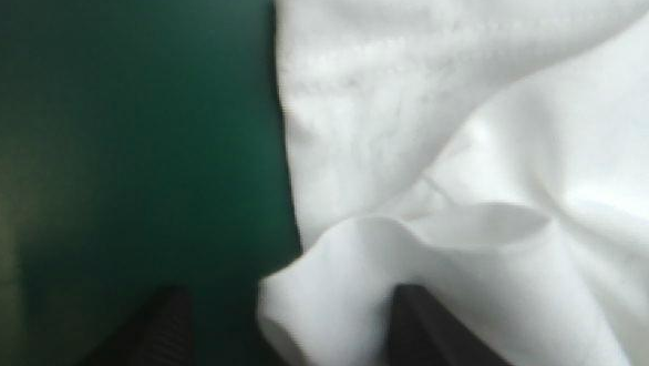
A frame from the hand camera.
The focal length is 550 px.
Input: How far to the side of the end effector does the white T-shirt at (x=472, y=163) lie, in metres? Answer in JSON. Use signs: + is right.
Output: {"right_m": 0.04}
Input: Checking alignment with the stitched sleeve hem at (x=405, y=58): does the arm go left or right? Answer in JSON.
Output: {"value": "right"}
